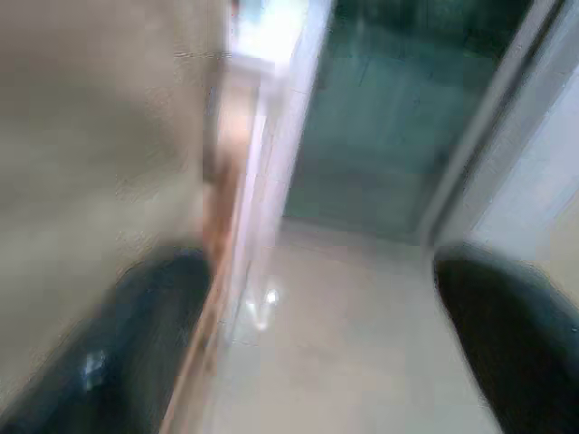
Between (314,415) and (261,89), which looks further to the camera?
(314,415)

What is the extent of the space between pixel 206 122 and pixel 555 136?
983mm

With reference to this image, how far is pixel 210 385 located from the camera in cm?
83.6

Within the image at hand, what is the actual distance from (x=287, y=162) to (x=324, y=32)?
0.344 metres

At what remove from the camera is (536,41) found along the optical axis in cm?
93.6

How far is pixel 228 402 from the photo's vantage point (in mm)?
820

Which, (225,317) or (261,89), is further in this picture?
(225,317)

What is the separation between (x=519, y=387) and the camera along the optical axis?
0.069m

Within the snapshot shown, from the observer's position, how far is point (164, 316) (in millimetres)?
72

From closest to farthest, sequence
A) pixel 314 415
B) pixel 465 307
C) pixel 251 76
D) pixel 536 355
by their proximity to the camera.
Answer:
1. pixel 536 355
2. pixel 465 307
3. pixel 251 76
4. pixel 314 415

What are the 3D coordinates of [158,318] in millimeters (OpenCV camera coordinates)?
(-25, 19, 69)

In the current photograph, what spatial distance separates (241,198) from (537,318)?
0.560m

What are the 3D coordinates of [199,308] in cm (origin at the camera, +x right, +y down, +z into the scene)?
(-2.4, 2.4, 9.7)

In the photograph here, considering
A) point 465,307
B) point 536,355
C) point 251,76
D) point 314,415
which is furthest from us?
point 314,415

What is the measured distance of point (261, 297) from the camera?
1036mm

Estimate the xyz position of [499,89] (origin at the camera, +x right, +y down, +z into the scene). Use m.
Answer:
(0.576, -0.355, 1.005)

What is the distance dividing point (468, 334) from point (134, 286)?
7.3cm

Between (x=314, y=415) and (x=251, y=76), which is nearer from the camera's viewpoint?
(x=251, y=76)

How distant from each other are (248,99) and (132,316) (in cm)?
49.4

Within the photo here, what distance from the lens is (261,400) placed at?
83.4 cm

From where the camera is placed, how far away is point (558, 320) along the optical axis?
0.207ft

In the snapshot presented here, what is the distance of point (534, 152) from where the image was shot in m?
0.963
